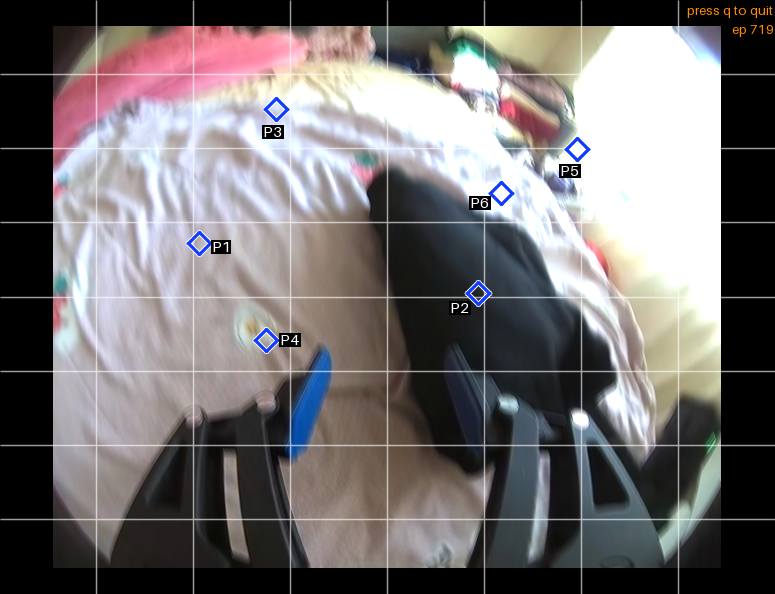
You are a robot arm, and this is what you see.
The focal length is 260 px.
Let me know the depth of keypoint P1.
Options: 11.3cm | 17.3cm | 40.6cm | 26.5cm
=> 17.3cm
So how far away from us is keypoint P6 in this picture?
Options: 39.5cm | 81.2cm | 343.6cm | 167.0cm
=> 39.5cm
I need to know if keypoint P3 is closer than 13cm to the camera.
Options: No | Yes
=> No
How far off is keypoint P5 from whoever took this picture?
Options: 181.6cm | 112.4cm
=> 112.4cm
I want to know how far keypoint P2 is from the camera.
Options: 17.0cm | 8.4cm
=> 17.0cm
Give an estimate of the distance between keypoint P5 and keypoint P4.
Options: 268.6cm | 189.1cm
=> 189.1cm
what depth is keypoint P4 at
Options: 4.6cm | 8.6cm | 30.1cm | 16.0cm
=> 16.0cm
